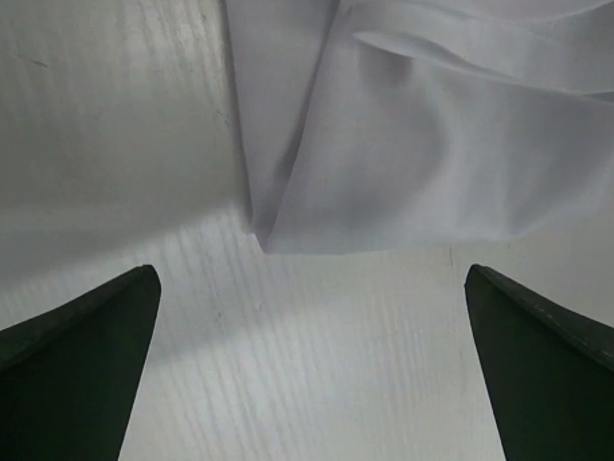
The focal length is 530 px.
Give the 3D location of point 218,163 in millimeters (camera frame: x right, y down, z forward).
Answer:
(-28, -21, 167)

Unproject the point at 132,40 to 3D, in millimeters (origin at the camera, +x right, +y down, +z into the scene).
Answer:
(-48, -52, 145)

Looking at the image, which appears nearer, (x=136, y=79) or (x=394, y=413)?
(x=136, y=79)

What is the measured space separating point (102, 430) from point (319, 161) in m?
0.103

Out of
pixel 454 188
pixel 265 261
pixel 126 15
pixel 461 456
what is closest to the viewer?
pixel 126 15

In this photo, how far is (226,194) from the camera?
0.565 ft

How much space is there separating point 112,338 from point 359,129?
0.105m

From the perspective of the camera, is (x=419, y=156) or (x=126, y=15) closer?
(x=126, y=15)

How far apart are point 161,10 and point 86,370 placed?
9.7 centimetres

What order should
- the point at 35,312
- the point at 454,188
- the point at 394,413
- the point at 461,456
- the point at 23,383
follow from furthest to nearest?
1. the point at 461,456
2. the point at 394,413
3. the point at 454,188
4. the point at 35,312
5. the point at 23,383

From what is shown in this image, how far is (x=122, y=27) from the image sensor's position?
0.142 m

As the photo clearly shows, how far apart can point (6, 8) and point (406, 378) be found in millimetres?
201

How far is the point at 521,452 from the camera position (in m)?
0.112

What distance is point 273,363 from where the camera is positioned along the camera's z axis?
0.205 m

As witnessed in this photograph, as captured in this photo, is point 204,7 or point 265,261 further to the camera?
point 265,261

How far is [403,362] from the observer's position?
232 millimetres

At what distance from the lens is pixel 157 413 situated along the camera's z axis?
0.638ft

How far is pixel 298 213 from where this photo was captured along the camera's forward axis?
0.593 feet

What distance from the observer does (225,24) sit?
0.153m

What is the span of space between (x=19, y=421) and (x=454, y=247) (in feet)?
0.573

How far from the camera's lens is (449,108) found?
0.628 ft

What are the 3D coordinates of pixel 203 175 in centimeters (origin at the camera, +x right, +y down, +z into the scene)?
(-3.3, -1.7, 16.7)

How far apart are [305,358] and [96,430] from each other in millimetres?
109
